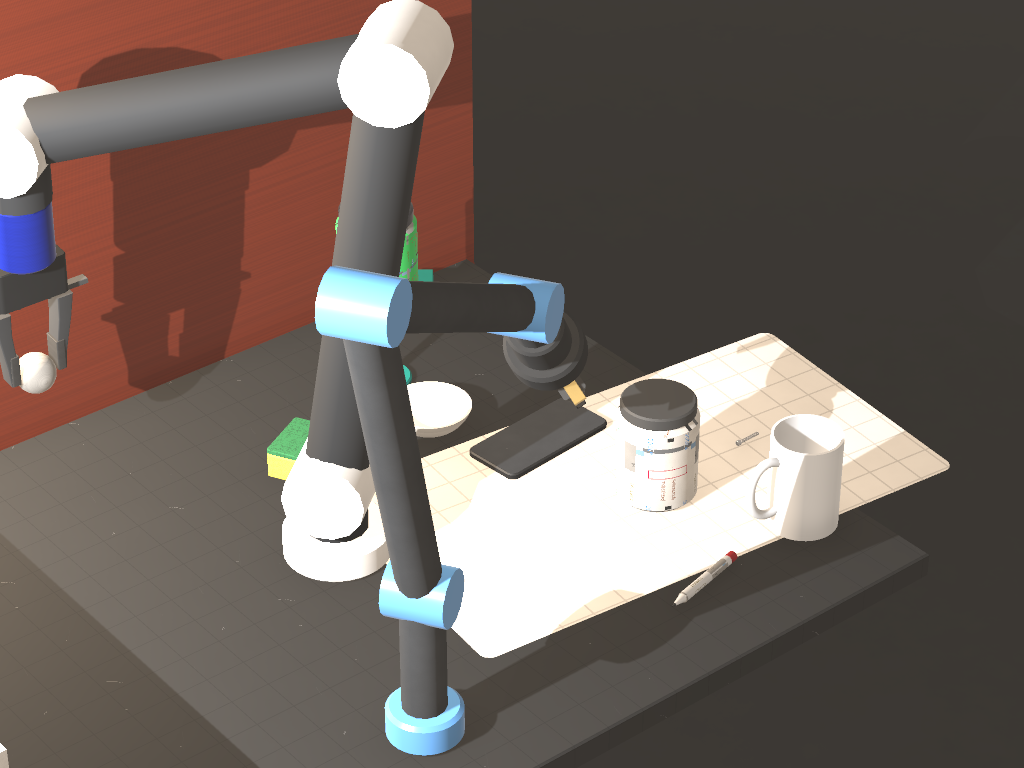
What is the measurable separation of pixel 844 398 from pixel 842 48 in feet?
8.049

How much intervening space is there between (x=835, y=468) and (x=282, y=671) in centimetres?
60.7

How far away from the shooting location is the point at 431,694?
8.398 feet

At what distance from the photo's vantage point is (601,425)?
3.030 meters

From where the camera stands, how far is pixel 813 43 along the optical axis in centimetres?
544.8

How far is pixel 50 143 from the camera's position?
260.3 cm

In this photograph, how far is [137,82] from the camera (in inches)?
101.56

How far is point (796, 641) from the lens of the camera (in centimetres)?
275.8

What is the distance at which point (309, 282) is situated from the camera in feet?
10.479

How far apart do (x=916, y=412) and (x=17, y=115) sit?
209.4 centimetres

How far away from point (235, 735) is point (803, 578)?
2.006 feet

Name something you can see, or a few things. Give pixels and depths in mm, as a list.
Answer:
- mug (801,478): 2821 mm
- ball (37,372): 2789 mm

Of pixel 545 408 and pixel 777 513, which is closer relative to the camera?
pixel 777 513

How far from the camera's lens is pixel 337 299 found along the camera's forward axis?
7.234 feet

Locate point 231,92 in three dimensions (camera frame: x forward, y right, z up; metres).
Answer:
(2.539, -0.259, 0.269)

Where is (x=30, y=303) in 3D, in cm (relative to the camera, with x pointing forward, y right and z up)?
(274.0, -48.0, 8.0)

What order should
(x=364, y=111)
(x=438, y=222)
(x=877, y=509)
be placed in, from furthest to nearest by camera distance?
(x=877, y=509), (x=438, y=222), (x=364, y=111)

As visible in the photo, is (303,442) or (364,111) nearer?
(364,111)
